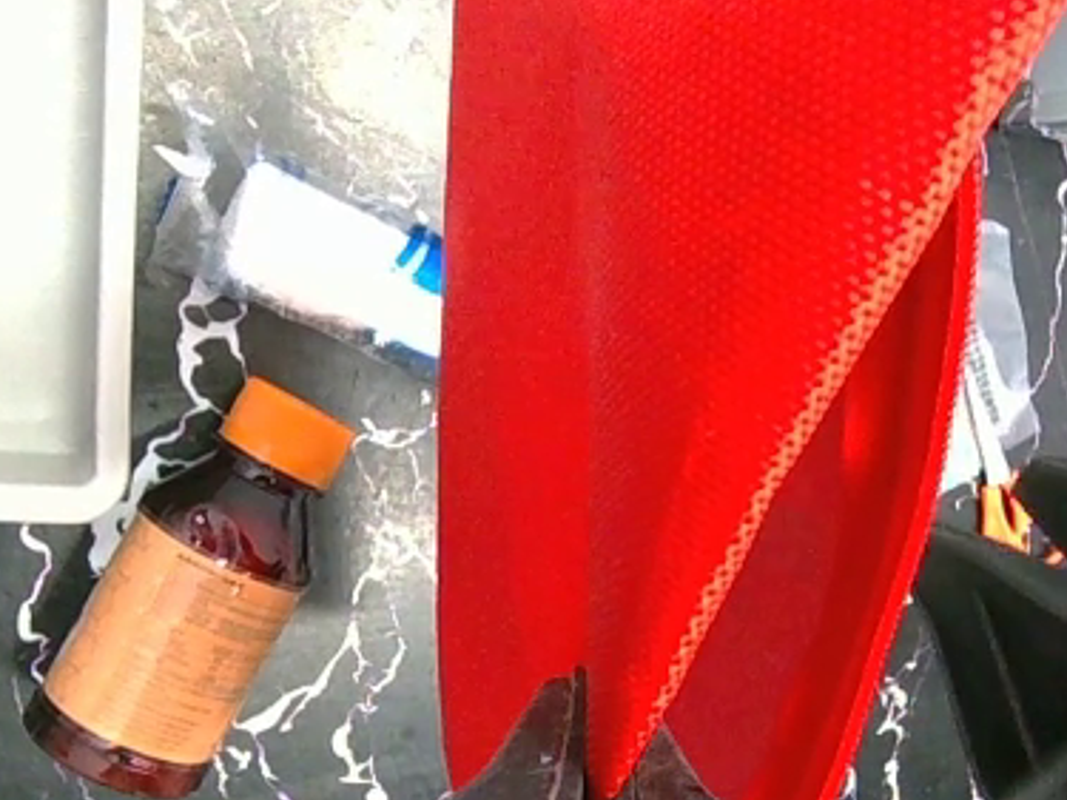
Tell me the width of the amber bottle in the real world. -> For the amber bottle, the width is 4.1 centimetres.
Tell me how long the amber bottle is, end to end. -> The actual length of the amber bottle is close to 9.9 centimetres.
